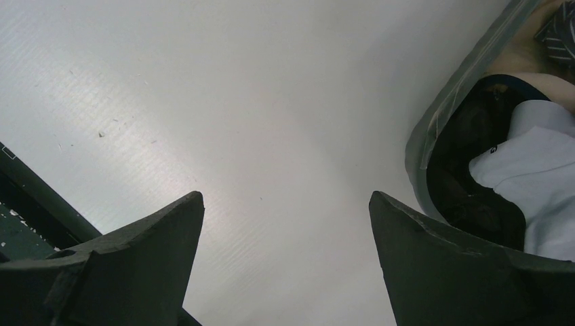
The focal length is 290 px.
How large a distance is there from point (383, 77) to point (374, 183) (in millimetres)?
98

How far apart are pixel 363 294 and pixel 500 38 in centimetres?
25.8

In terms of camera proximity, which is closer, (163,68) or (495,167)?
(495,167)

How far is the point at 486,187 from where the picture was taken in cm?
23.4

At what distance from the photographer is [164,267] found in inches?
3.96

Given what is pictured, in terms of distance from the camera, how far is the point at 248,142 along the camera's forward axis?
0.267 metres

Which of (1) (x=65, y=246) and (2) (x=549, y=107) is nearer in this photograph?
(2) (x=549, y=107)

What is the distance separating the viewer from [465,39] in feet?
0.848

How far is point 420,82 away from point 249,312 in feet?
0.924

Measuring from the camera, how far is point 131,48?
9.64 inches

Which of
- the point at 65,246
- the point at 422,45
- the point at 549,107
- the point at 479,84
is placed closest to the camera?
the point at 549,107

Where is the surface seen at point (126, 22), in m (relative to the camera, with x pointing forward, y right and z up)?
(0.240, -0.136, 0.117)

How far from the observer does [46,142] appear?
257 mm

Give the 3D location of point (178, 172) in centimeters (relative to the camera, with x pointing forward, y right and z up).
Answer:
(26.9, -10.2, -0.8)

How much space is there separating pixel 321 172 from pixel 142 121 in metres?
0.167

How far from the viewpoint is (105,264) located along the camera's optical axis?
68 millimetres

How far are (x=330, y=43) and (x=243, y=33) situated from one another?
0.075 meters

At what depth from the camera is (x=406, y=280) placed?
10.4 cm

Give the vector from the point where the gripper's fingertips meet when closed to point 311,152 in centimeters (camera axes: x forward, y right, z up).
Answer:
(12.3, 2.2, 2.7)

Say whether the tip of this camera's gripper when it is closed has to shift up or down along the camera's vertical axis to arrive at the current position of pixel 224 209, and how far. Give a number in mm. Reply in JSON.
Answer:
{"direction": "down", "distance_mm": 27}

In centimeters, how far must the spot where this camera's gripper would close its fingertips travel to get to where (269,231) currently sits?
14.6

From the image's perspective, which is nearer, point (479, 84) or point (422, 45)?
point (479, 84)

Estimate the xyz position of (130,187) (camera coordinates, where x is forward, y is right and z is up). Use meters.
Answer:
(0.269, -0.148, -0.023)

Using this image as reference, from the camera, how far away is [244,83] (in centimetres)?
25.6

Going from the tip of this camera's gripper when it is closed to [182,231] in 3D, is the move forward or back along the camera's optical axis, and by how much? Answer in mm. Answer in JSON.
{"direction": "back", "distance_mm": 32}

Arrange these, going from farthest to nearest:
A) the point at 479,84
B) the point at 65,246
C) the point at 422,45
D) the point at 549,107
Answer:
1. the point at 65,246
2. the point at 422,45
3. the point at 479,84
4. the point at 549,107

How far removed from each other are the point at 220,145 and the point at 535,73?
0.260 m
